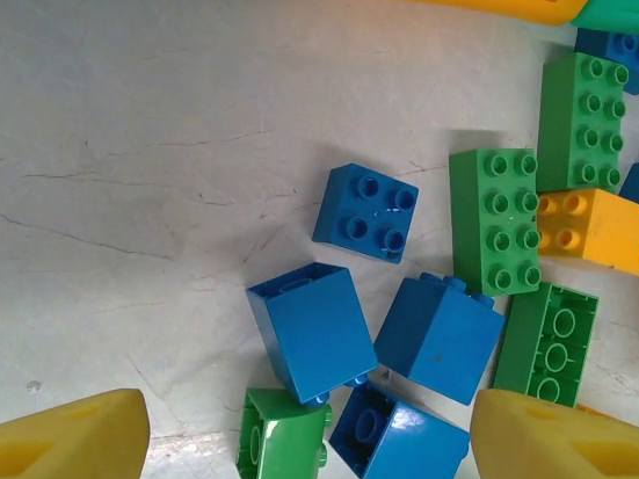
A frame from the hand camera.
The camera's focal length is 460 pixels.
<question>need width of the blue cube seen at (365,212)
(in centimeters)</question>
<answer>3.5 centimeters</answer>
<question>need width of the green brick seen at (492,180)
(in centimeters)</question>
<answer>3.6 centimeters</answer>
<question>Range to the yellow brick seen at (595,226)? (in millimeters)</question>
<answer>196 millimeters</answer>
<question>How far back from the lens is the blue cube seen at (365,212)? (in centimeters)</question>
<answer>17.3 centimeters</answer>
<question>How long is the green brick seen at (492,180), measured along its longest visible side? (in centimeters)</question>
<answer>6.2 centimeters</answer>
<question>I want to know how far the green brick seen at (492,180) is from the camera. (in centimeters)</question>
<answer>19.2 centimeters</answer>
